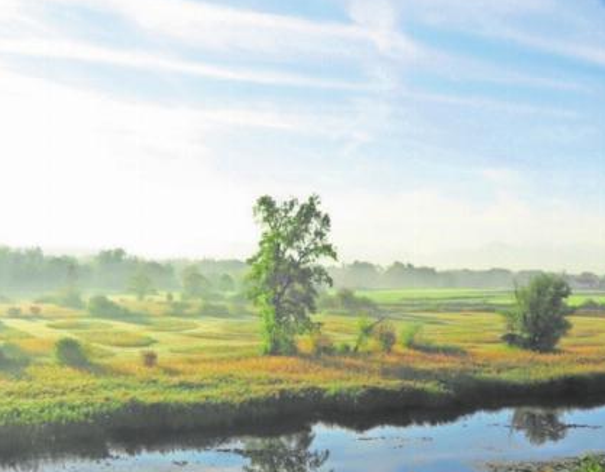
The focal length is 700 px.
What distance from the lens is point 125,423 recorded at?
38.0 metres

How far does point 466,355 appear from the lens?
59158 mm

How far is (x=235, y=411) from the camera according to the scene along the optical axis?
4016cm

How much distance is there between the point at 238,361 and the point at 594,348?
34.0m

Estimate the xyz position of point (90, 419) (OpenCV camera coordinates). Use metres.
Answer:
(-11.07, 9.70, 37.26)

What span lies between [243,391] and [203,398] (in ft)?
9.27

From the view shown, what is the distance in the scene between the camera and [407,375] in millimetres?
49852

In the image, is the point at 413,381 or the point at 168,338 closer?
the point at 413,381

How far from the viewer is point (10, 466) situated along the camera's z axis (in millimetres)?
31477

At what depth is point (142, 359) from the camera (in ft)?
177

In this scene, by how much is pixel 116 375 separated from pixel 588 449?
101 ft

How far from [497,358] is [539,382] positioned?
8.41 m

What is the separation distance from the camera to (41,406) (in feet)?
125

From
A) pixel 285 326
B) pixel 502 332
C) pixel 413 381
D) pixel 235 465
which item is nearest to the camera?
pixel 235 465

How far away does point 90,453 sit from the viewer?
3366 cm

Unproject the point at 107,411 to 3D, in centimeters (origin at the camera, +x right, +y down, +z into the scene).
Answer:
(-1044, 957, 3821)

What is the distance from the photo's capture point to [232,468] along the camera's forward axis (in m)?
30.9

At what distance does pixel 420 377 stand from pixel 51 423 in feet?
82.0

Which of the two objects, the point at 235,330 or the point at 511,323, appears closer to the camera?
the point at 511,323

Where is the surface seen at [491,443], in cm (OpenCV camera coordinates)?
(984, 1085, 3472)

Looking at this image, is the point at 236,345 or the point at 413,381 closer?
the point at 413,381

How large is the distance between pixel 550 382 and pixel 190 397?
85.3 feet

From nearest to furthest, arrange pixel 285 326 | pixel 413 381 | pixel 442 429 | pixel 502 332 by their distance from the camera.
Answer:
1. pixel 442 429
2. pixel 413 381
3. pixel 285 326
4. pixel 502 332
